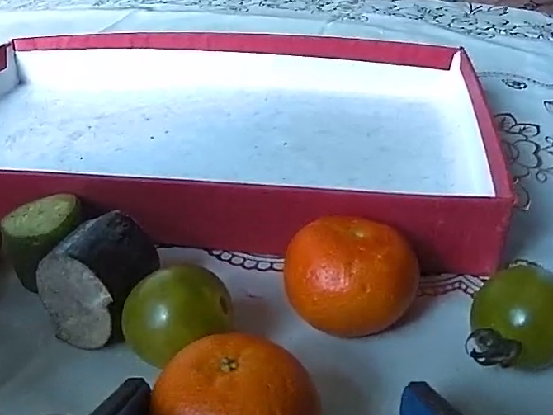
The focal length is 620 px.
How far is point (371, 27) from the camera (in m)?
0.522
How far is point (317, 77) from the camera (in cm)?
38.0
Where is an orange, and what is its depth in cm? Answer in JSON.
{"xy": [233, 406], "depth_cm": 13.7}
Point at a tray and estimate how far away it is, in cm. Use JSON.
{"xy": [219, 138], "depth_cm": 32.4}
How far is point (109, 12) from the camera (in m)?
0.600
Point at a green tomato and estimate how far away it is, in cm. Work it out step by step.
Position in the image: (178, 305)
Endpoints: (125, 337), (224, 284)
Size in the image = √((224 − 125)² + (337 − 284)²) = 112 px
Real size ≈ 3.4 cm
Depth = focal length × real size / size in the image = 620 × 3.4 / 112 = 18.8 cm
